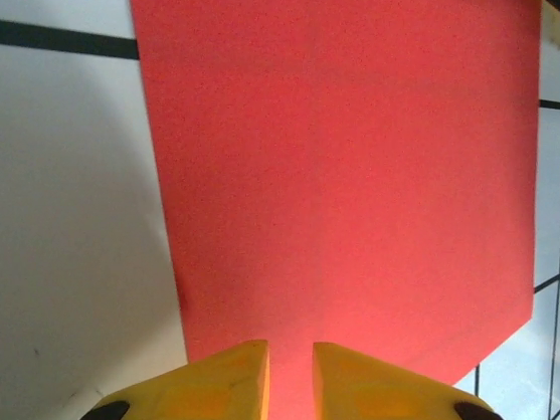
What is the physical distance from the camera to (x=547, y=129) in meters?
0.205

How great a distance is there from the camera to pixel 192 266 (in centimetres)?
8.9

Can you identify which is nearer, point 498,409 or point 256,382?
point 256,382

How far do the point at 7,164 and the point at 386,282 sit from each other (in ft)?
0.362

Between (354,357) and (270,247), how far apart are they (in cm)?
3.5

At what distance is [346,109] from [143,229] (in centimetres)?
6.6

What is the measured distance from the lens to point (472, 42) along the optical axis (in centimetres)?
15.2

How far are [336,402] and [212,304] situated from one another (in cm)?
4.0

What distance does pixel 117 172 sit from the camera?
0.256ft

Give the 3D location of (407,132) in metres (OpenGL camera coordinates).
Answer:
(0.043, 0.026, -0.133)

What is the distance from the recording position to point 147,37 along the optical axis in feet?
0.260

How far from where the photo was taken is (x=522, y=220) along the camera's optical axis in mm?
197

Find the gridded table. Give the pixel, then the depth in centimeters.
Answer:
(53, 225), 7.2 centimeters

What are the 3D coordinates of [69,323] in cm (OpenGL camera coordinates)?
(-4.0, -2.2, -7.5)

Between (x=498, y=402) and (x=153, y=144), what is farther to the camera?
(x=498, y=402)

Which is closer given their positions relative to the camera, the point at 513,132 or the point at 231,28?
the point at 231,28

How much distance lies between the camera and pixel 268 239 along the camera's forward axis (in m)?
0.102

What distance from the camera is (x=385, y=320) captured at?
0.443 feet
